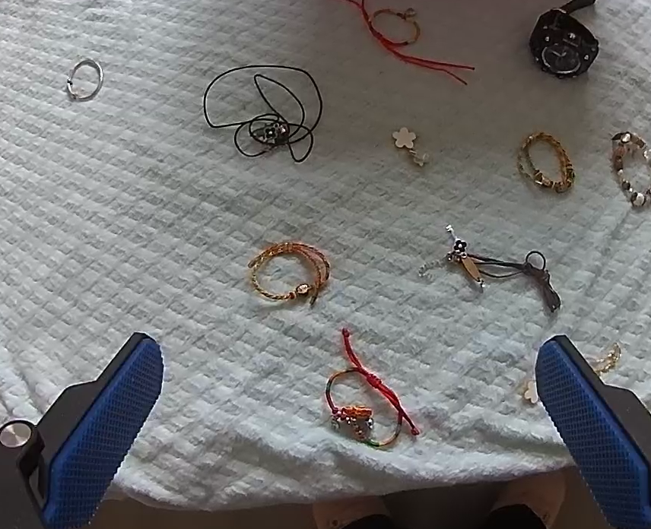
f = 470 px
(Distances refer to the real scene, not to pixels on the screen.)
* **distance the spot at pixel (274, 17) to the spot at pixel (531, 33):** 10.3 inches
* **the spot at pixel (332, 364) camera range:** 14.0 inches
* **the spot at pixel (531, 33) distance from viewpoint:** 15.6 inches
